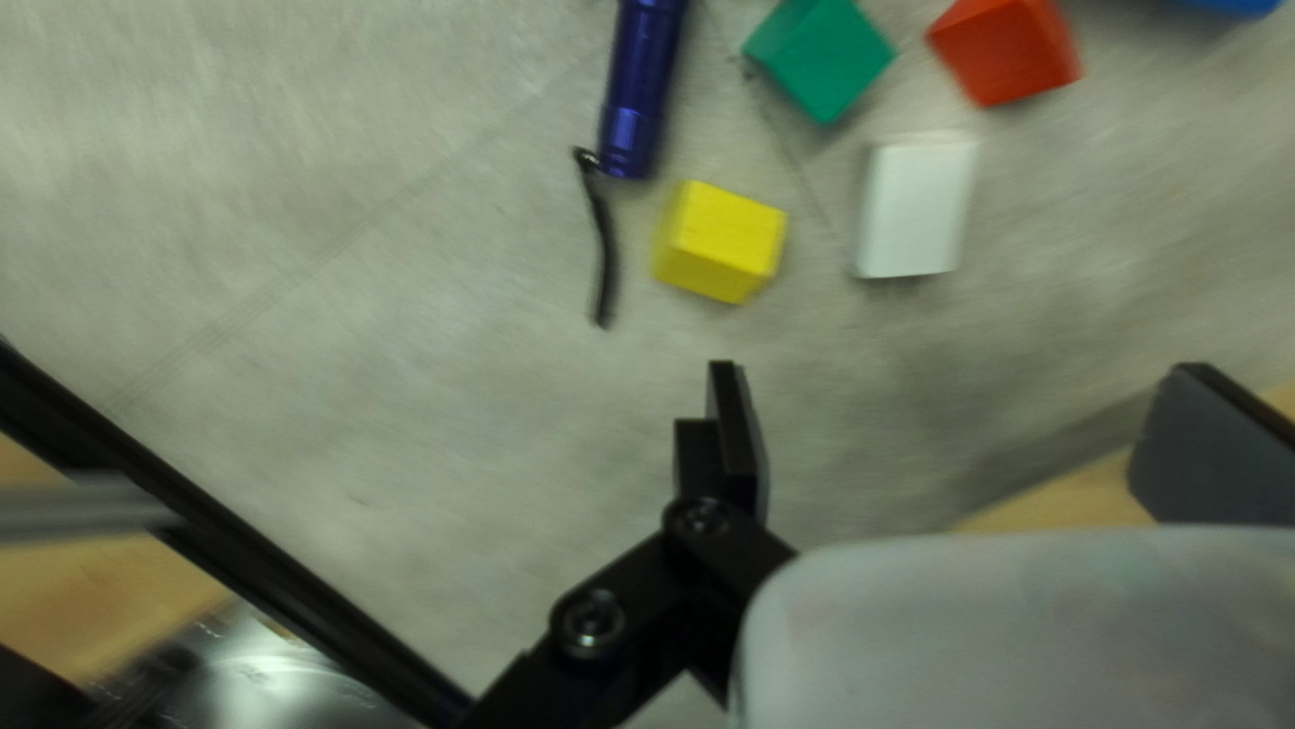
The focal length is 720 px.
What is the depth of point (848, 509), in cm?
39.2
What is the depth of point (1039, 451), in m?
0.385
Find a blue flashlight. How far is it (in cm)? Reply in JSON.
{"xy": [639, 89], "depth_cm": 25.1}
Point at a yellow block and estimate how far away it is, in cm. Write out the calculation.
Pixel: (722, 244)
Edge pixels: (701, 295), (737, 194)
Size in pixels = sqrt((737 - 701)^2 + (295 - 194)^2) = 107 px
Physical size: about 4.1 cm
Depth = focal length * physical size / size in pixels = 720 * 4.1 / 107 = 27.6 cm
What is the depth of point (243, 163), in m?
0.270
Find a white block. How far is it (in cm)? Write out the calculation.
Pixel: (917, 210)
Edge pixels: (906, 276), (925, 131)
Size in pixels = sqrt((925 - 906)^2 + (276 - 131)^2) = 146 px
Physical size: about 5.6 cm
Depth = focal length * physical size / size in pixels = 720 * 5.6 / 146 = 27.6 cm
